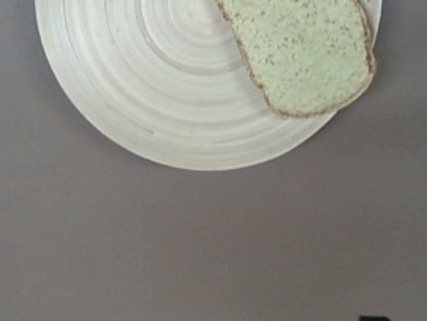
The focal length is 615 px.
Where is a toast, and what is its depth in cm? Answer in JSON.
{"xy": [297, 25], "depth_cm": 53.4}
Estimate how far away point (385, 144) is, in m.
0.601
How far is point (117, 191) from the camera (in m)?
0.612
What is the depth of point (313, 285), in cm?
62.8
